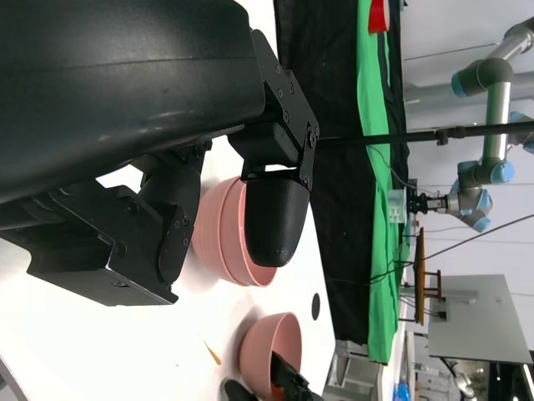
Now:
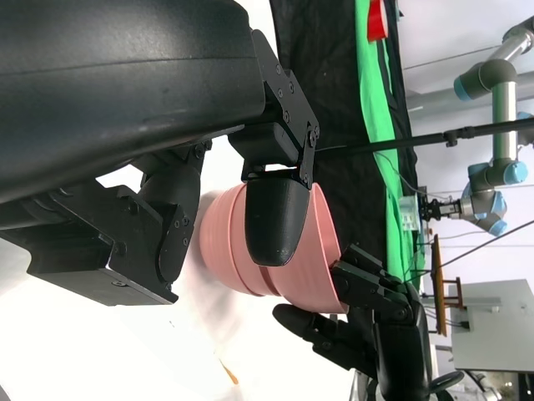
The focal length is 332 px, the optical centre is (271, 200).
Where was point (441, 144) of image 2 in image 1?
[433, 142]
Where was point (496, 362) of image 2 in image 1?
[467, 351]
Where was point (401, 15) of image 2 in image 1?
[405, 5]
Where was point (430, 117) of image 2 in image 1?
[426, 111]
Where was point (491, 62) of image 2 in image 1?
[489, 60]
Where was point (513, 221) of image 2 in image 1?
[496, 220]
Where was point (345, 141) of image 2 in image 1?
[339, 133]
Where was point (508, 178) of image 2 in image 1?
[495, 177]
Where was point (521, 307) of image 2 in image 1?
[496, 300]
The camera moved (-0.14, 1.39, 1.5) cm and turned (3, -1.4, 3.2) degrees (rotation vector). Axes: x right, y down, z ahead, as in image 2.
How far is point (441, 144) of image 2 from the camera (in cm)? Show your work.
In image 1: (433, 142)
Lens distortion: small
Corrected for the turn = (433, 142) rotated by (-3, 1.4, -3.2) degrees = (439, 150)
Shift in y = 150 - 144 = 6 px, too small to triangulate
Depth ~ 191.4 cm
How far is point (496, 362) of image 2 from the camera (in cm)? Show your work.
In image 1: (467, 351)
Lens distortion: small
Corrected for the turn = (467, 351) rotated by (-3, 1.4, -3.2) degrees = (492, 363)
Shift in x = 492 - 496 = -4 px, too small to triangulate
Depth ~ 130.2 cm
